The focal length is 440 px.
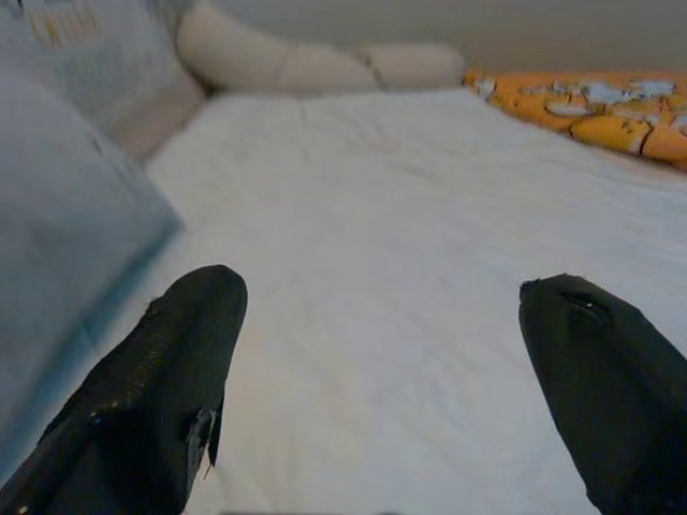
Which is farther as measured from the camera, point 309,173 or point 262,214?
point 309,173

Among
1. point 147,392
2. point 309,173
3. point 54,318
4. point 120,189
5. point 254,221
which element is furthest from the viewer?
point 309,173

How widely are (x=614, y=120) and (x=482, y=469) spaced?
0.755 meters

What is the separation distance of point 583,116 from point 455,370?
70.5 centimetres

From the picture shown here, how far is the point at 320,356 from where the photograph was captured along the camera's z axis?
369 mm

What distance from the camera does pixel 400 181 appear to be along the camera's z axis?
26.47 inches

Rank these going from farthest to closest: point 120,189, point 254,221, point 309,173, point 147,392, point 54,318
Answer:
point 309,173 > point 254,221 > point 120,189 > point 54,318 > point 147,392

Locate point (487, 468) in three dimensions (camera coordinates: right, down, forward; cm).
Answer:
(9.3, 14.0, 29.5)

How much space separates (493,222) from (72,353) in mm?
479

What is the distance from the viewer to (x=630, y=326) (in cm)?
7.2

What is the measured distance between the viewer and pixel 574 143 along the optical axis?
0.828 metres

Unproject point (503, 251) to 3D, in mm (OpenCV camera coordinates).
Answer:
(180, -10, 510)

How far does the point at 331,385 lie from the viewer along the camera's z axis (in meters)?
0.344

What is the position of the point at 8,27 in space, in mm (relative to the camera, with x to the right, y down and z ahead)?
(-409, -279, 521)

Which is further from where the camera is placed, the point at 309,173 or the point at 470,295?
the point at 309,173

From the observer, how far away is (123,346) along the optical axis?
0.067 metres

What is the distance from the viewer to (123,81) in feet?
2.497

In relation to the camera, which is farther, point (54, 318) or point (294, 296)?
point (294, 296)

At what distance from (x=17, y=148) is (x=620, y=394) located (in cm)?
41.7

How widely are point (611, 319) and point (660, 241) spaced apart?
0.570 m

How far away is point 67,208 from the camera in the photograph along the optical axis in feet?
1.131

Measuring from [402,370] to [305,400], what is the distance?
0.083 m

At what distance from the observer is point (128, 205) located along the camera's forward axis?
418 millimetres
